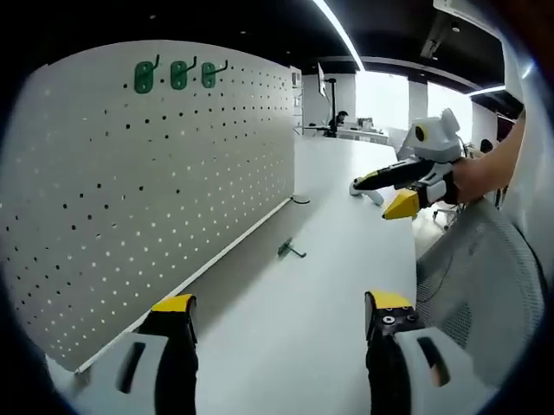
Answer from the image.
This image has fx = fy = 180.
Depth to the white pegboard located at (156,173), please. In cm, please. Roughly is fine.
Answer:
19 centimeters.
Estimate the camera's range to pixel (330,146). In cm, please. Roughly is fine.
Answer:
133 centimeters.
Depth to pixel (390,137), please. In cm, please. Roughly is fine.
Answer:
431 centimeters.
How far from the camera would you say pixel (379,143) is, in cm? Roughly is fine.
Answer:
291 centimeters.
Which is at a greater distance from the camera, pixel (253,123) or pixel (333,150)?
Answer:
Pixel (333,150).
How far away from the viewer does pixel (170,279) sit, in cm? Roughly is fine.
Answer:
24 centimeters.
